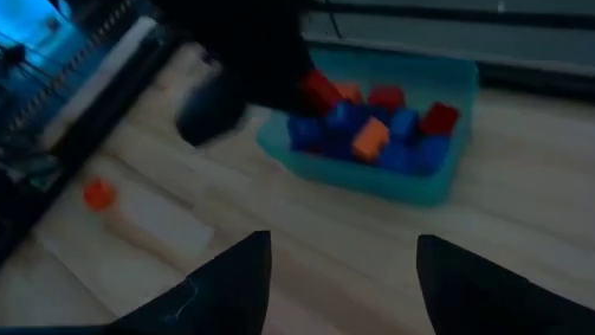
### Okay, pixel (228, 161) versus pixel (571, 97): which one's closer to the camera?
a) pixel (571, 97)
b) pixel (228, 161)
a

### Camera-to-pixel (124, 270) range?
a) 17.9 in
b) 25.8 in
a

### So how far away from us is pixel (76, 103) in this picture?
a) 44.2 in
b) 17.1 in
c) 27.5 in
c

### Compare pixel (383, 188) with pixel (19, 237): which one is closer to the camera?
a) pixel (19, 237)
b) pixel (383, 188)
b

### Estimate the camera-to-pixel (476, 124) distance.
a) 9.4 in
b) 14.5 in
b

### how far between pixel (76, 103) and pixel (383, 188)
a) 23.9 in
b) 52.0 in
a

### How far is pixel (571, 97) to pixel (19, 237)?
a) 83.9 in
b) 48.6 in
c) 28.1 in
c

